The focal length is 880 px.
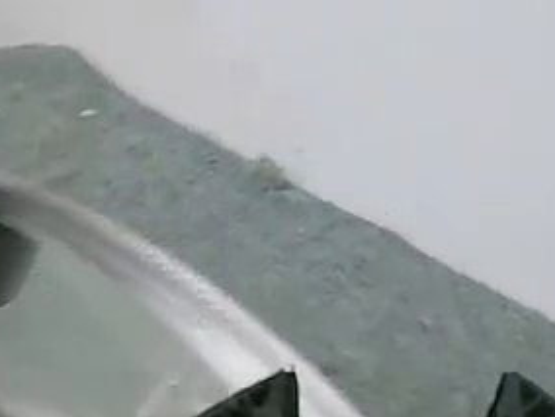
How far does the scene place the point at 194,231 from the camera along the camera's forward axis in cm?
62.5

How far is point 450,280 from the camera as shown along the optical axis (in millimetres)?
624

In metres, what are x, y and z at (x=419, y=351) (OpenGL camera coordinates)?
(0.089, -0.090, -0.546)

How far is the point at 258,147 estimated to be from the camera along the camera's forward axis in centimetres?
73.9

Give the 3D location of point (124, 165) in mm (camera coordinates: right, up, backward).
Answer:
(-117, 33, -693)

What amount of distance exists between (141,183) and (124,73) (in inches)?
6.44

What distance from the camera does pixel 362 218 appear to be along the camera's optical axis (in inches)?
27.00

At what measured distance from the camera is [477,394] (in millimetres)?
517

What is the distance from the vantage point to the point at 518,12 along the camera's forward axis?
1.771 ft

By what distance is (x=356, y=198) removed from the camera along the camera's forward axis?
0.70m

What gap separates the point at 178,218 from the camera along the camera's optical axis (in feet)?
2.10

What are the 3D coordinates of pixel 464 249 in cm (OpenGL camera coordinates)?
(14.0, -3.1, -65.2)

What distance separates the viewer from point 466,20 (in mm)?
565
